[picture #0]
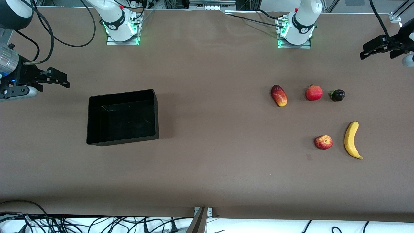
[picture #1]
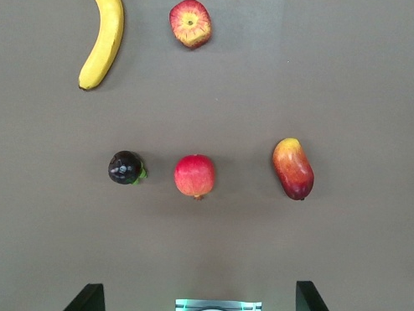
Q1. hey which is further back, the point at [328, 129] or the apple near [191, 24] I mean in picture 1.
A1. the point at [328, 129]

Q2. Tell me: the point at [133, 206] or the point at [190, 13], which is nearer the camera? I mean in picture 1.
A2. the point at [190, 13]

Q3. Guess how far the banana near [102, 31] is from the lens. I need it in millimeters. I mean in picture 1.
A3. around 568 millimetres

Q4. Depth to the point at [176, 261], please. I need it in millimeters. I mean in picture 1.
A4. around 709 millimetres

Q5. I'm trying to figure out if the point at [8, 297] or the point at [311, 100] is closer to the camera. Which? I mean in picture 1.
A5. the point at [311, 100]

